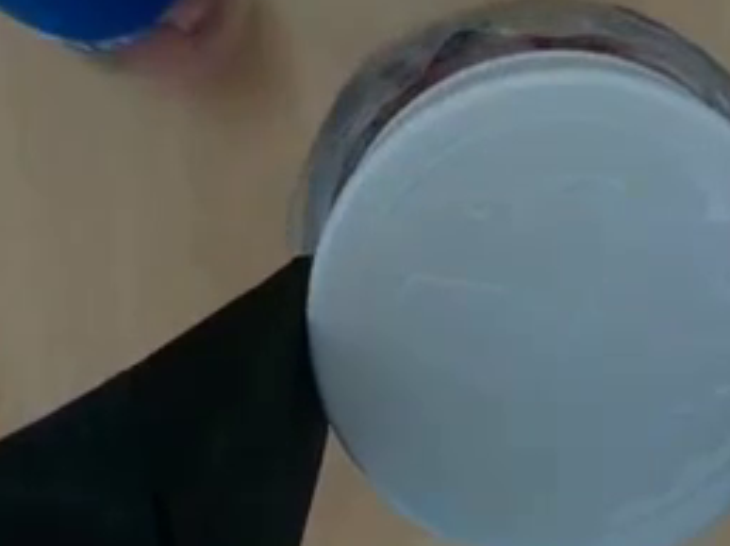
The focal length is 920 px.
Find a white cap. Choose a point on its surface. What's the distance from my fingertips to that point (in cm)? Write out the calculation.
Where the fingertips would meet: pixel (558, 310), depth ~ 11.0 cm
White cap: pixel (570, 306), depth ~ 8.5 cm
Forward = object depth - fingertip depth = 8.5 - 11.0 = -2.5 cm
Right of the fingertips ~ -0.1 cm
Down from the fingertips ~ -0.5 cm
Total distance = sqrt(forward**2 + right**2 + down**2) = sqrt((-2.5)**2 + (-0.1)**2 + (-0.5)**2) = 2.6 cm
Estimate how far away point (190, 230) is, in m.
0.21
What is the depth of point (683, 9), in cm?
21.9
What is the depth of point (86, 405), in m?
0.07
